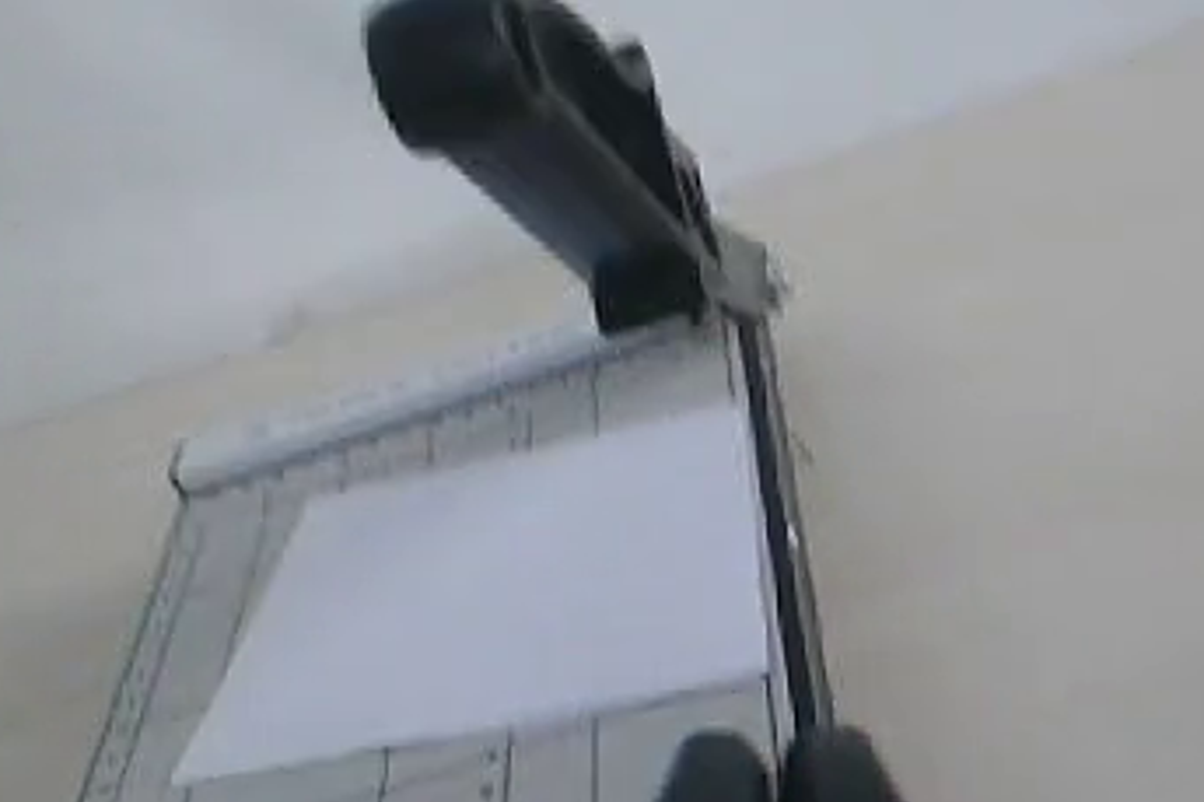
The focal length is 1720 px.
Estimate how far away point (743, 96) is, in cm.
62.0
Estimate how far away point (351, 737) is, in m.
0.40
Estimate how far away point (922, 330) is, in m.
0.53
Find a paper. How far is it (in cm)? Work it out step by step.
Position in the image: (565, 579)
Edges: (237, 653), (760, 536)
Size in pixels = sqrt((760 - 237)^2 + (653 - 536)^2) = 536 px
True size ≈ 13.9 cm
Depth = focal length * true size / size in pixels = 1720 * 13.9 / 536 = 44.6 cm
